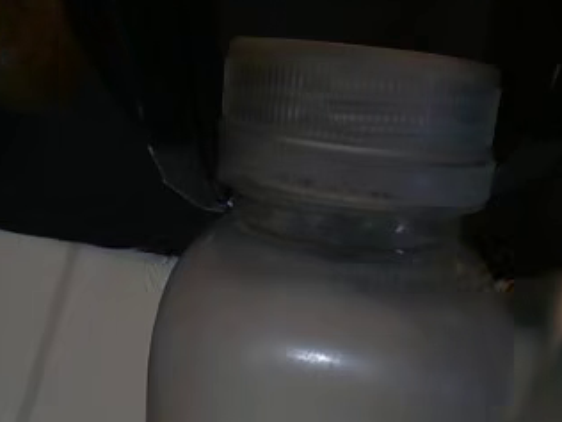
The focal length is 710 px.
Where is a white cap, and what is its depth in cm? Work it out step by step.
Position in the image: (347, 125)
Edge pixels: (225, 114), (491, 138)
Span in the image = √((491 - 225)² + (138 - 114)²) = 267 px
True span ≈ 3.2 cm
Depth = focal length · true span / span in the image = 710 · 3.2 / 267 = 8.5 cm
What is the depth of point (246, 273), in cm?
9.1
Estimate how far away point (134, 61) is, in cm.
7.3
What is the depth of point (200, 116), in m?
0.082
